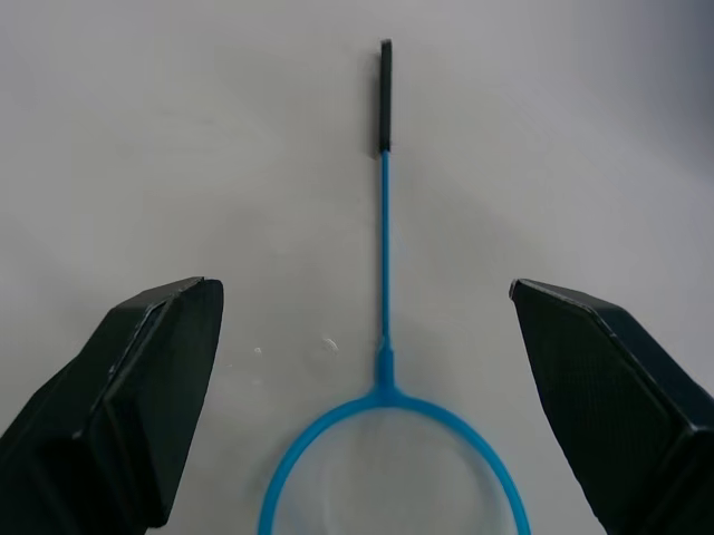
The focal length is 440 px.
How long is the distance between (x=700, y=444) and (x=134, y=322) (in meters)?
0.080

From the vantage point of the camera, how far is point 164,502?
6.7 centimetres

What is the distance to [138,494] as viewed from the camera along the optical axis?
6.3 centimetres

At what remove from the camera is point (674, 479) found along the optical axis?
0.057 m

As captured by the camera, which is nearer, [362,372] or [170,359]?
[170,359]

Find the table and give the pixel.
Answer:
(223,167)

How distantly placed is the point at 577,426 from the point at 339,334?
0.070 metres

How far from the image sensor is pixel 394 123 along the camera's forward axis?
0.486ft

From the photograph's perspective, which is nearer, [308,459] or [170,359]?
[170,359]

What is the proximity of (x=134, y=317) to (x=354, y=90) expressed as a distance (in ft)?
0.370

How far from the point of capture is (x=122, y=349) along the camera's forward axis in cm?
6.2

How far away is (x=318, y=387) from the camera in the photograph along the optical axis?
0.124m

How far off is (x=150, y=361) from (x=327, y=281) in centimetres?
7.4

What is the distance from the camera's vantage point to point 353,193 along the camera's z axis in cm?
14.2

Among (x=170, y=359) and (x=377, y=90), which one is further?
(x=377, y=90)

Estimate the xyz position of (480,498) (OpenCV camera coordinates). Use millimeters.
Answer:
(34, 62, 116)

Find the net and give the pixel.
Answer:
(385, 369)

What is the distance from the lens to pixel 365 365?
0.127 meters

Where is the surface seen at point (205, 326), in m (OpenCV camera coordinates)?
(-0.030, 0.012, 0.089)
